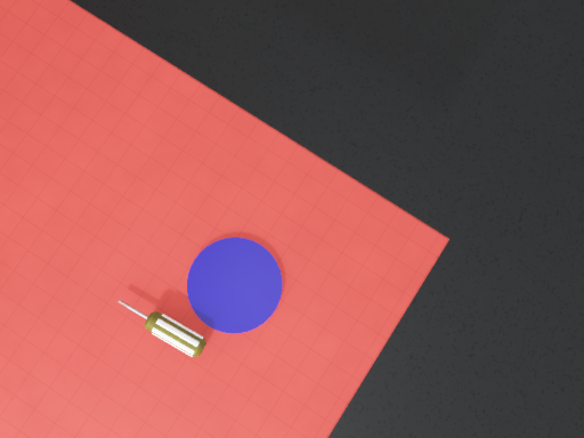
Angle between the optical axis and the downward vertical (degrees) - 7°
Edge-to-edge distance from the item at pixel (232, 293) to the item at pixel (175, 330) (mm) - 12 mm
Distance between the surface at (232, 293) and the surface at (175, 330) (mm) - 63 mm
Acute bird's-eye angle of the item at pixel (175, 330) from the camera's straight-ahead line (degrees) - 59°
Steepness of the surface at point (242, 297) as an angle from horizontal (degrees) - 0°
